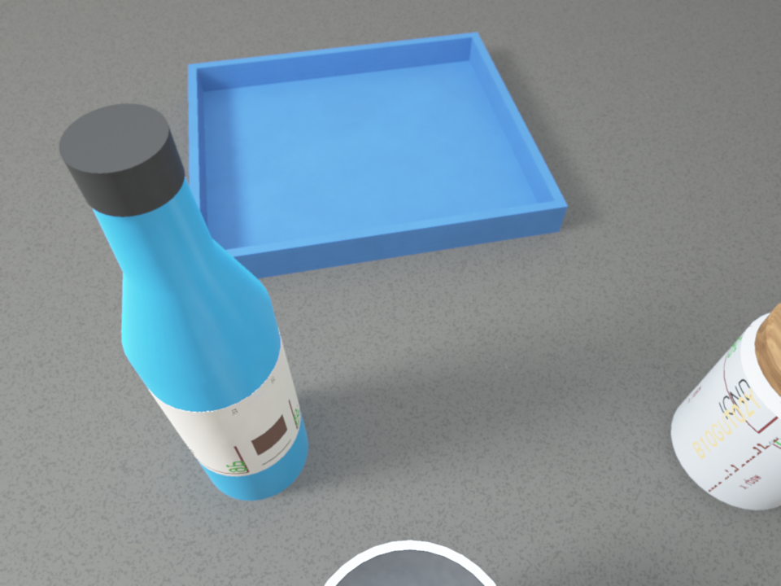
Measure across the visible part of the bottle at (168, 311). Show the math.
True size: about 5.3 cm
Opposite edges: (122, 338), (244, 267)
Size in the image = sqrt((244 - 122)^2 + (338 - 267)^2) = 141 px
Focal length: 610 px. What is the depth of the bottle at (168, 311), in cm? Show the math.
Depth = focal length * true size / size in the image = 610 * 5.3 / 141 = 22.9 cm
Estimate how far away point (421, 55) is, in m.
0.571
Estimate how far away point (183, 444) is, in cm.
35.9
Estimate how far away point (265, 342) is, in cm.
24.2
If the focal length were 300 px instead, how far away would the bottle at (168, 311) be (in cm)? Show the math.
Depth = focal length * true size / size in the image = 300 * 5.3 / 141 = 11.3 cm
